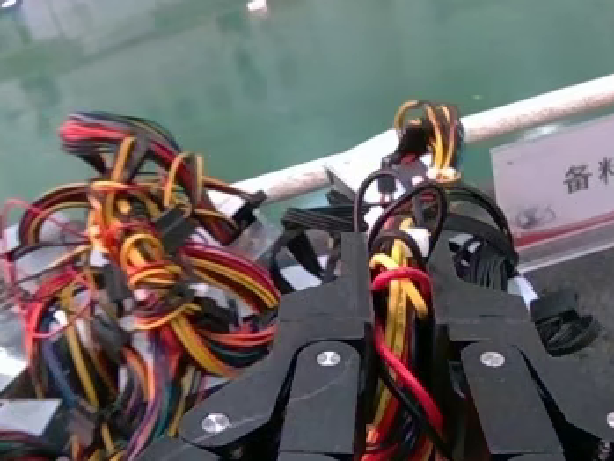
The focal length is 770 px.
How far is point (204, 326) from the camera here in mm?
337

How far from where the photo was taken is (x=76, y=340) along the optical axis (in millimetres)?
435

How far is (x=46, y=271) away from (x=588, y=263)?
420 millimetres

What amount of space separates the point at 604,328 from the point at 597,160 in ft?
0.466

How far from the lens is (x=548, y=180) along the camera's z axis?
0.618 metres

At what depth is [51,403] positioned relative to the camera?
0.413 meters

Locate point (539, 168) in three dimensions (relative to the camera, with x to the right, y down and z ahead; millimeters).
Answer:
(188, -50, 614)

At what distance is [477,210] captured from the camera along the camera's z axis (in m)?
0.389

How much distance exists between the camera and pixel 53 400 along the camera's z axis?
0.415 m

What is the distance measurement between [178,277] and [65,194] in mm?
253

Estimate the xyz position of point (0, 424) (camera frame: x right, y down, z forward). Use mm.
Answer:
(-157, 100, 399)

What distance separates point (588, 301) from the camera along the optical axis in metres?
0.585

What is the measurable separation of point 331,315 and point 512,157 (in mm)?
511

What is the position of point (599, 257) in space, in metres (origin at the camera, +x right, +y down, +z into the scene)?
(0.243, 0.023, 0.627)

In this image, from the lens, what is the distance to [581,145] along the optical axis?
23.93 inches

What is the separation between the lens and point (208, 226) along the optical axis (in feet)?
1.637

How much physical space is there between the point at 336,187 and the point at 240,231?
0.285ft
